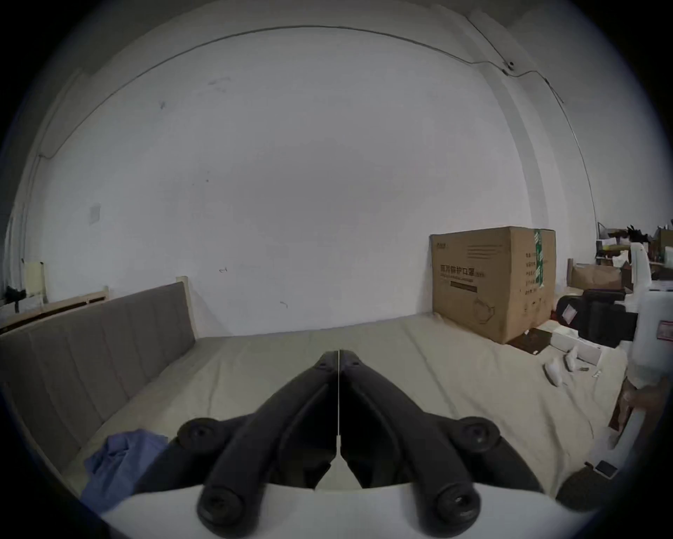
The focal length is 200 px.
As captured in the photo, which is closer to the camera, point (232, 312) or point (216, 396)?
point (216, 396)

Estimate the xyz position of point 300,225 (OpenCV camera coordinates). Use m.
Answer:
(-0.195, -0.243, 1.047)

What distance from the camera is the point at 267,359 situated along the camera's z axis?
2.474ft

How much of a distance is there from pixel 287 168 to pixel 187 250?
75.1cm

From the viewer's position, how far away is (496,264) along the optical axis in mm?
667

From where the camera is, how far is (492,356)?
1.827ft

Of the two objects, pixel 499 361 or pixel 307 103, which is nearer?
pixel 499 361

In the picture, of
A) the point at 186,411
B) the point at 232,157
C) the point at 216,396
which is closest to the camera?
the point at 186,411

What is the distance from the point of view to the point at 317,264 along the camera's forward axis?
1.08 metres

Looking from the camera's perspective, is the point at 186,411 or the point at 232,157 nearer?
the point at 186,411

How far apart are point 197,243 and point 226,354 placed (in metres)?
0.64

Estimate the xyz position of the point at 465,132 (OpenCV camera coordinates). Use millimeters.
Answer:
(1050, -1128, 1146)

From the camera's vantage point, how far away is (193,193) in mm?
924

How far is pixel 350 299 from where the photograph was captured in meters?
1.12

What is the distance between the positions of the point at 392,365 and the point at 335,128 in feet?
4.20

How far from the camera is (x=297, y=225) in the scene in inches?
41.10

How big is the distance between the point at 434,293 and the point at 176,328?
1.51 metres

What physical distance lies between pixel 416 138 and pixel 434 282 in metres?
0.98

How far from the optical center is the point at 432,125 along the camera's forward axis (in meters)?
1.10

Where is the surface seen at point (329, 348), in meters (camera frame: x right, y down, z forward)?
(-0.033, 0.347, 0.838)

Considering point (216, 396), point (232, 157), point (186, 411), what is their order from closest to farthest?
point (186, 411) → point (216, 396) → point (232, 157)

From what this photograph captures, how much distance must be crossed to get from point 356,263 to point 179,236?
3.497 feet

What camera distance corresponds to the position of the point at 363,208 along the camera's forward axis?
109.2 cm
